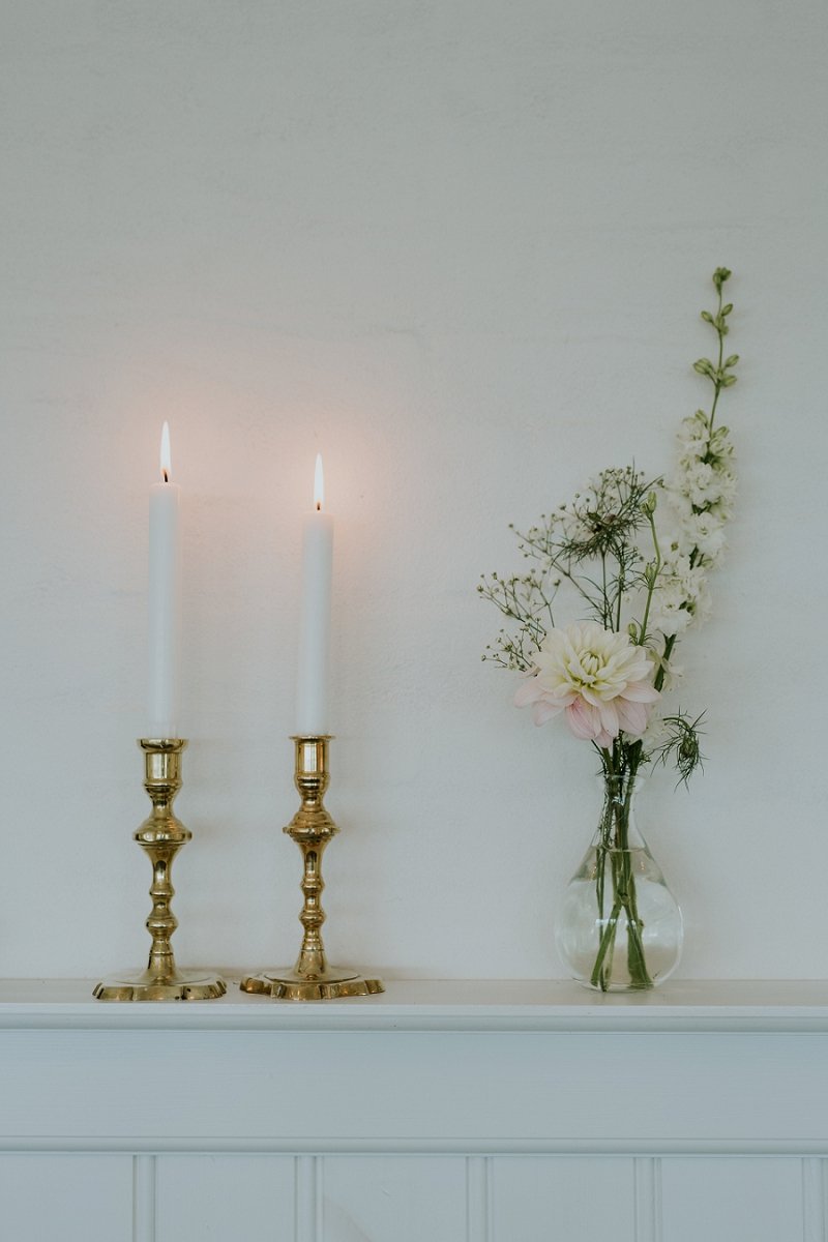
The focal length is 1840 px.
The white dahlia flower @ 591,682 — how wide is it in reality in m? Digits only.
0.09
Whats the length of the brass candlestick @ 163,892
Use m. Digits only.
0.19
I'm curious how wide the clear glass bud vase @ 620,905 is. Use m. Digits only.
0.08
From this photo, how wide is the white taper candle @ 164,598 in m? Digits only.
0.02
